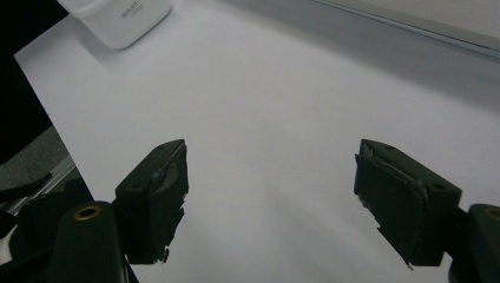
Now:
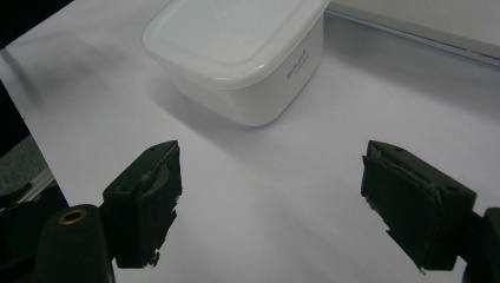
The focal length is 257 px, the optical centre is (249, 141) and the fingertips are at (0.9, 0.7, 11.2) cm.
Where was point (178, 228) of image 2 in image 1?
[187, 224]
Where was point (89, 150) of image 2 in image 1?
[109, 143]
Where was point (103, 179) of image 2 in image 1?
[122, 171]
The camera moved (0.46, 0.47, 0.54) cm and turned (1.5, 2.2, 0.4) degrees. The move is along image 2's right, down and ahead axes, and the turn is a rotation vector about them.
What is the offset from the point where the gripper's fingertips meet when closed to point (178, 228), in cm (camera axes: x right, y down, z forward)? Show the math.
In image 1: (187, 224)
Lens distortion: small
Corrected for the turn = (187, 224) rotated by (-1.5, -2.2, -0.4) degrees = (176, 233)
Shift in y = 233 - 228 = 5 px, too small to triangulate
Estimated depth ≈ 18.7 cm
Right of the camera = (x - centre x) × depth / focal length = (178 - 249) × 18.7 / 257 = -5.2 cm
Down from the camera = (y - centre y) × depth / focal length = (228 - 141) × 18.7 / 257 = 6.3 cm
Offset = (right, down, depth) - fingertips = (-5.2, 6.3, 18.7) - (0.9, 0.7, 11.2) = (-6.1, 5.6, 7.5) cm
Between the fingers? no
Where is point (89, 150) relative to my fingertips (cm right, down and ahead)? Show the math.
In image 1: (109, 143)
Lens distortion: small
Corrected for the turn = (109, 143) rotated by (-1.5, -2.2, -0.4) degrees = (96, 151)
Shift in x = 96 - 89 = 7 px, too small to triangulate
Estimated depth ≈ 24.7 cm
Right of the camera ≈ -15.6 cm
Down from the camera ≈ 0.9 cm
Offset = (right, down, depth) - fingertips = (-15.6, 0.9, 24.7) - (0.9, 0.7, 11.2) = (-16.5, 0.2, 13.5) cm
Between the fingers? no
